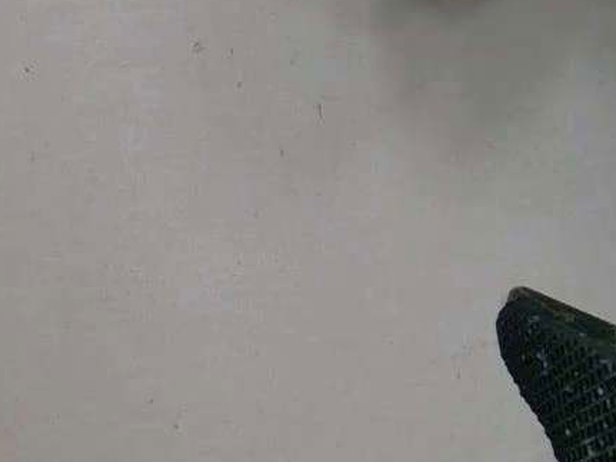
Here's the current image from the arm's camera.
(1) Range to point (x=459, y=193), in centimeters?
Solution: 50.0 centimeters
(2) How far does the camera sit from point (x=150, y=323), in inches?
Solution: 19.4 inches
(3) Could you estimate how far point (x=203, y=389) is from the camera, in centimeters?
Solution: 51.9 centimeters
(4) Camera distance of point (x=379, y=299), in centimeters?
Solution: 51.7 centimeters
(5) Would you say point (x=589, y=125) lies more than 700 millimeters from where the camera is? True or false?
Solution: false
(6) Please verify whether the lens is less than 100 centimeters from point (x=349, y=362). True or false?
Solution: true
